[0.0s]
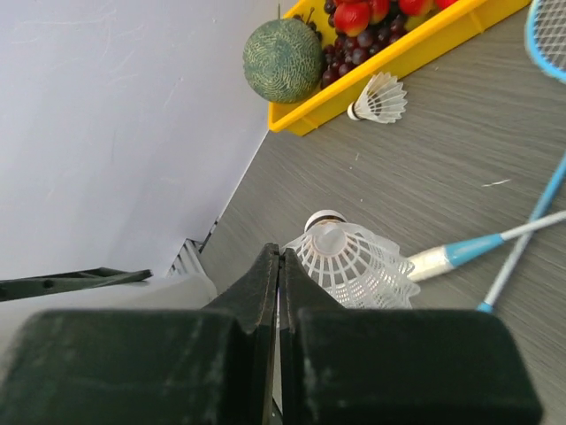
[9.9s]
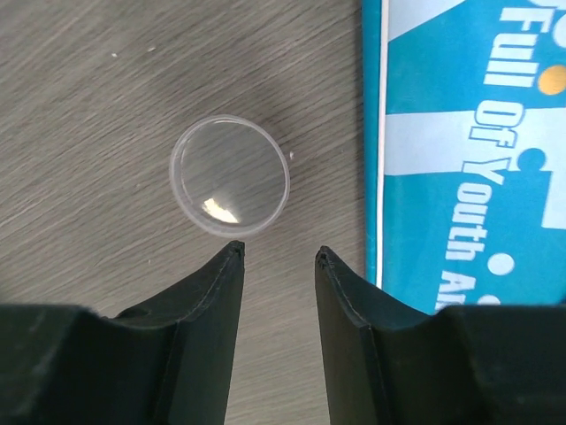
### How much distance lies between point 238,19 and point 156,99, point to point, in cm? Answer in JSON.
{"result_cm": 6.1}

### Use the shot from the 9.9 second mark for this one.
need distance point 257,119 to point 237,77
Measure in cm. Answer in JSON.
{"result_cm": 2.3}

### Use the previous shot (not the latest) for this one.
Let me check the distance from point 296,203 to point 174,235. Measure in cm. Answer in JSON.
{"result_cm": 35.5}

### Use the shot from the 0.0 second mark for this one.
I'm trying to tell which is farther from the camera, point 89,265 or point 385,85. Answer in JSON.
{"result": "point 89,265"}

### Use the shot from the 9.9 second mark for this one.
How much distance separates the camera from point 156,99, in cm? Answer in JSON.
{"result_cm": 18.7}

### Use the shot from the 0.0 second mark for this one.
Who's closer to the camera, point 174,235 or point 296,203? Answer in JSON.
{"result": "point 296,203"}

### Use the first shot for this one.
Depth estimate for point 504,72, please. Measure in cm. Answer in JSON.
{"result_cm": 36.0}

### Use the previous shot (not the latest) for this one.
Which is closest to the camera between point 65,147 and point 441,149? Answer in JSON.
{"result": "point 441,149"}

